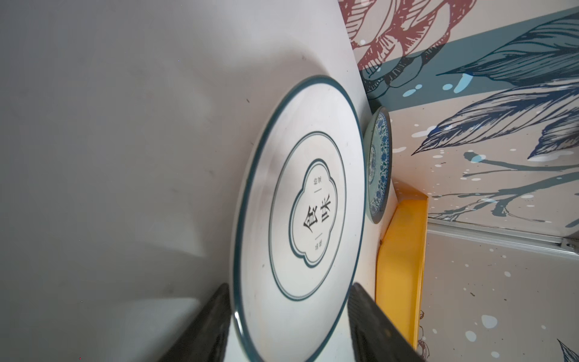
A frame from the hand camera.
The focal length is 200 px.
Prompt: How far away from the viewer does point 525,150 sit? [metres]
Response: 0.316 m

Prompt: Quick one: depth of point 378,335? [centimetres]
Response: 6.3 cm

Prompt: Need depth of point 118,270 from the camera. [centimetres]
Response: 6.3 cm

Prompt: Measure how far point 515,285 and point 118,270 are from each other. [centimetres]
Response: 87.7 cm

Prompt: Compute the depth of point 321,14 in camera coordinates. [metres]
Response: 0.157 m

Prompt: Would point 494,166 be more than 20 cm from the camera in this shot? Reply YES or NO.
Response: YES

